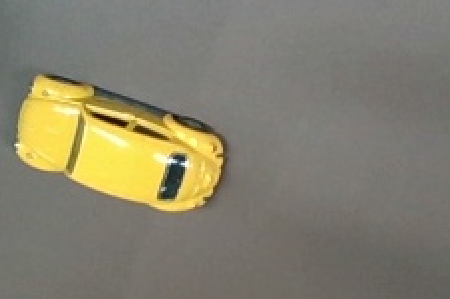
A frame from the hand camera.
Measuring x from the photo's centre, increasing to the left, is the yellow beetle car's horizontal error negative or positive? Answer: positive
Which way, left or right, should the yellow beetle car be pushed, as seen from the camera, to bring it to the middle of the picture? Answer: right
